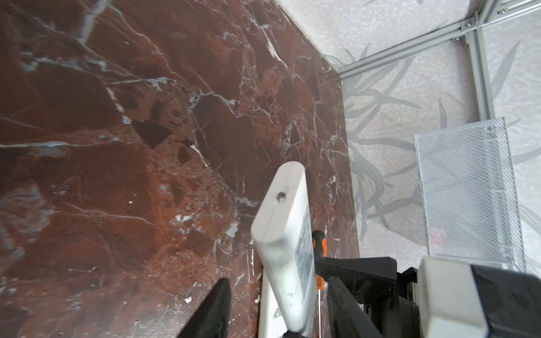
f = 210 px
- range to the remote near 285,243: 0.09m
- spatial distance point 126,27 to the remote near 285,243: 0.21m
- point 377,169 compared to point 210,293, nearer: point 210,293
